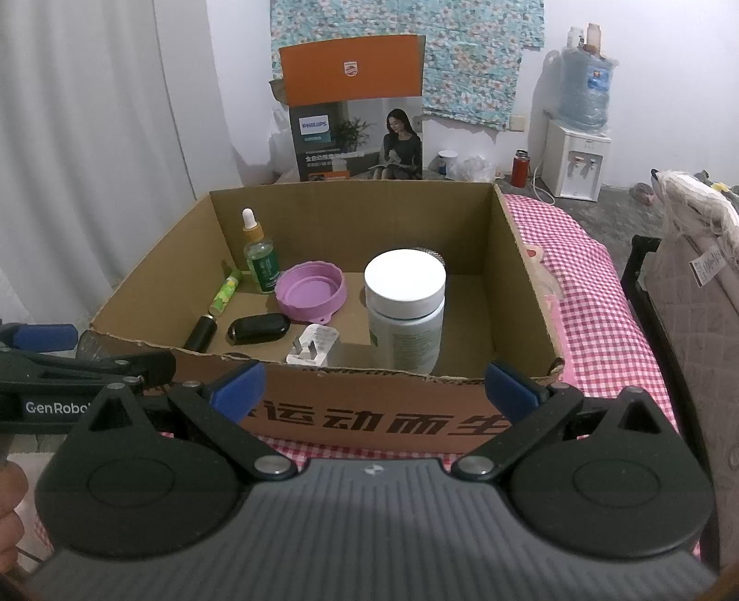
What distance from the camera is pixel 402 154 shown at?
1101 millimetres

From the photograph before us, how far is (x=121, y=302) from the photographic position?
0.23 meters

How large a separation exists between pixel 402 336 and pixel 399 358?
0.078 ft

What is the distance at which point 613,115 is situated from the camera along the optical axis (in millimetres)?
1256

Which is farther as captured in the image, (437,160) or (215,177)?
(437,160)

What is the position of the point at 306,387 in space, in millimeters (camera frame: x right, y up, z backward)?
(-39, -55, -180)

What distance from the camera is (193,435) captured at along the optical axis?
0.07 meters

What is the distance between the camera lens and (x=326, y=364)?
255 mm

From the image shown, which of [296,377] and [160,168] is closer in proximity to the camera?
[296,377]

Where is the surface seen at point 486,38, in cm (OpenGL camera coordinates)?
(50.1, 115.2, -122.3)

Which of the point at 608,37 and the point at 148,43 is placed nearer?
the point at 148,43

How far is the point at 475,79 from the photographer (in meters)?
1.37

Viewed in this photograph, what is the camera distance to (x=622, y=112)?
1231 millimetres

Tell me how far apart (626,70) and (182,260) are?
192.2cm

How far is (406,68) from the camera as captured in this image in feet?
2.96

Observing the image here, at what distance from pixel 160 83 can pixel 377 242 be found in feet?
4.48

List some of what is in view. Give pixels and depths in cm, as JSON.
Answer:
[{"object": "black oval case", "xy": [258, 328], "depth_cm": 32.5}, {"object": "white-capped bottle", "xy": [406, 307], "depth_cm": 20.6}, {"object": "open cardboard box", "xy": [351, 416], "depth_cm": 19.4}, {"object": "green tube", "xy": [226, 293], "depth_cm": 37.0}, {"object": "black tube", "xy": [201, 333], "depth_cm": 32.0}, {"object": "green dropper bottle", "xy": [261, 263], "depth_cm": 35.9}]

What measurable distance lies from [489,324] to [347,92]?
3.065 feet
